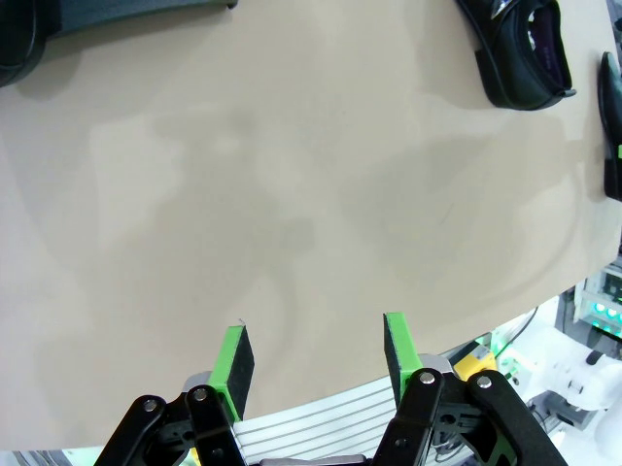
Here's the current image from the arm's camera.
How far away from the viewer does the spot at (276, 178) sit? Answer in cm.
29.9 centimeters

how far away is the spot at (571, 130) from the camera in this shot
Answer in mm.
418 millimeters

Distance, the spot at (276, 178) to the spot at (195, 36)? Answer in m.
0.143 meters

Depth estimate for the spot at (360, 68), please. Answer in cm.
29.9 centimeters

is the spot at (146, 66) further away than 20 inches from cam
no

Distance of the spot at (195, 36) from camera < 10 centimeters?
no

